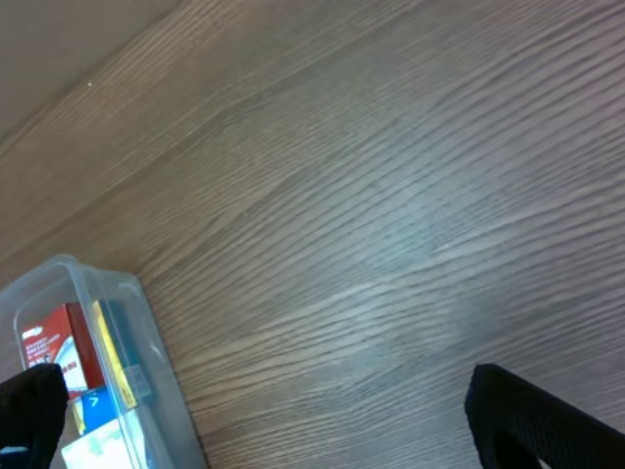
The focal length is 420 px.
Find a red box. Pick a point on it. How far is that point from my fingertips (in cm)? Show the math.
Where the fingertips would meet: pixel (259, 388), depth ≈ 9.5 cm
Red box: pixel (57, 343), depth ≈ 40.9 cm
Ahead = object depth - fingertip depth = 40.9 - 9.5 = 31.4 cm
Right of the fingertips ≈ -19.7 cm
Down from the fingertips ≈ 7.3 cm
Distance = sqrt(ahead^2 + right^2 + down^2) = sqrt(31.4^2 + (-19.7)^2 + 7.3^2) = 37.8 cm
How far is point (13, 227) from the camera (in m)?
0.554
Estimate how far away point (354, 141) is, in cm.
38.7
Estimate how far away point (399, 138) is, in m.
0.372
